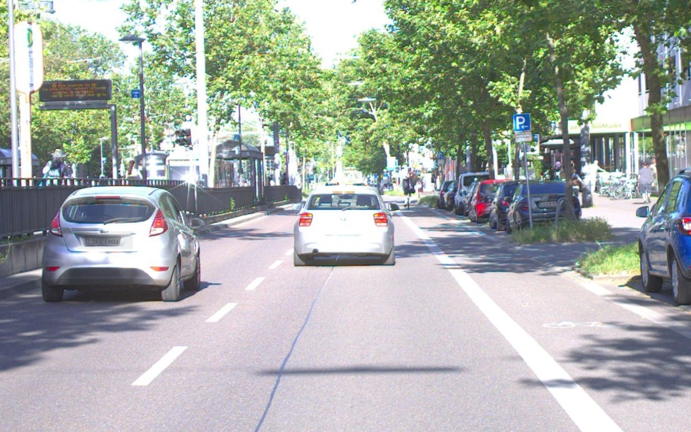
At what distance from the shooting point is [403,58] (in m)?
65.4

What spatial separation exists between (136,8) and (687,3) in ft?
156

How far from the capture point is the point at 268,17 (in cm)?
7177

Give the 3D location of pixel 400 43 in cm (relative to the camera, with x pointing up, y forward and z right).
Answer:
(633, 6702, 203)

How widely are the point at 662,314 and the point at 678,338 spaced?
3243 millimetres

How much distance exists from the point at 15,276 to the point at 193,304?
4.48 metres

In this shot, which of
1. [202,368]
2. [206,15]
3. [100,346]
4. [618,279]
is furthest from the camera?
[206,15]

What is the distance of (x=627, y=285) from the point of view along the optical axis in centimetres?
2542

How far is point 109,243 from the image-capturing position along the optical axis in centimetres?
2156

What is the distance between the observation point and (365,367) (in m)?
14.6

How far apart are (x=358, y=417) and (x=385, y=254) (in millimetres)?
19744

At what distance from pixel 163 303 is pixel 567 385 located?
31.1 feet

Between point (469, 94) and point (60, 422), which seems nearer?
point (60, 422)

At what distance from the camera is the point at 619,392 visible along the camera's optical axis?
42.2 feet

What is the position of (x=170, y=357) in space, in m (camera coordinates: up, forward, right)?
(-1.19, 15.39, -1.48)

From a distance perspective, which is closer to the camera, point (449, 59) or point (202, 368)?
point (202, 368)

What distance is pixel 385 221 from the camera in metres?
30.7

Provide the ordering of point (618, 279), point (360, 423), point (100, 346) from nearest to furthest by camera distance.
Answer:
point (360, 423), point (100, 346), point (618, 279)

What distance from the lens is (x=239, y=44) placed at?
71408 mm

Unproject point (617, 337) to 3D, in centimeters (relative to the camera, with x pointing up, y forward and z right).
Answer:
(-114, 1712, 257)

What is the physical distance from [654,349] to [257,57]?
184 feet

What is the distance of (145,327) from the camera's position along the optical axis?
728 inches

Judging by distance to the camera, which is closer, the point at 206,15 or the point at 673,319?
the point at 673,319
